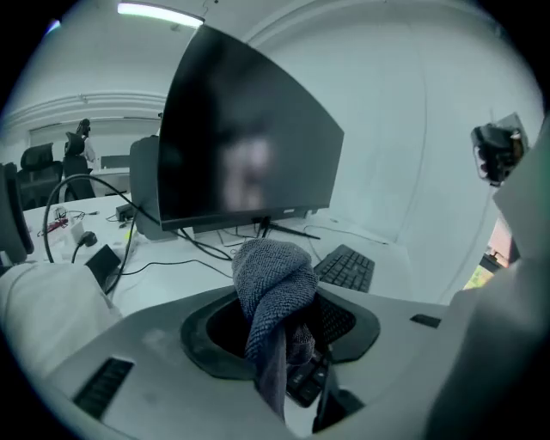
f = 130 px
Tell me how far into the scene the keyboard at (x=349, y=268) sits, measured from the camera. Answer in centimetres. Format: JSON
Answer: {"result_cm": 30.8}
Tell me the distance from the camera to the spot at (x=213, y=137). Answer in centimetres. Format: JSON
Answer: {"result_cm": 17.6}
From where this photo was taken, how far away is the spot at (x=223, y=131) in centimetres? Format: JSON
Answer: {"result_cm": 18.0}
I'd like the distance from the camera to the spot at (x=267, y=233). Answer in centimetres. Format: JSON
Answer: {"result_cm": 43.4}
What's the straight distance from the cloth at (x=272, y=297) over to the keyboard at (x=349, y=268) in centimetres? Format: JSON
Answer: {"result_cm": 32.2}
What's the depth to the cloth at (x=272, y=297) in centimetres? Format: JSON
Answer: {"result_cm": 6.9}
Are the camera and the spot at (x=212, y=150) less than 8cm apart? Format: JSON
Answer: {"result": false}
